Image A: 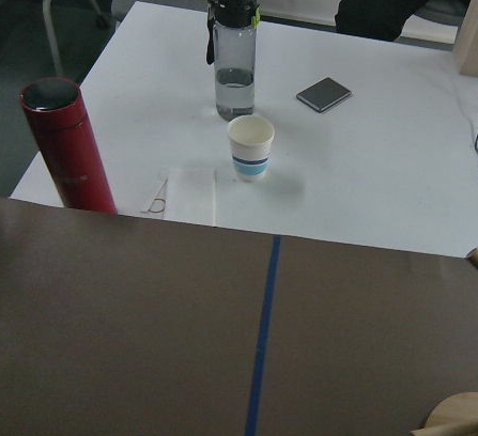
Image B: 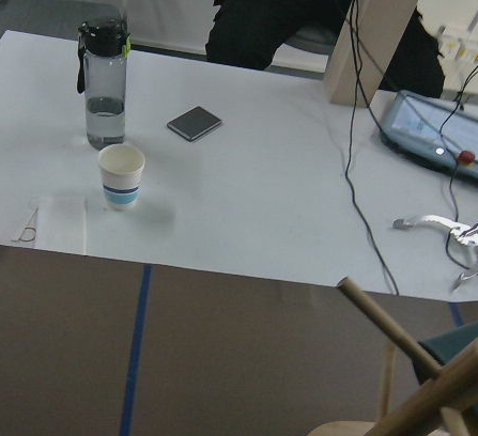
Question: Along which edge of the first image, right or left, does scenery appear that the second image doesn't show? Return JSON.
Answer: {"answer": "left"}

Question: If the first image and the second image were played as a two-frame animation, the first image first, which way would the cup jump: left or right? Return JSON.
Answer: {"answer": "left"}

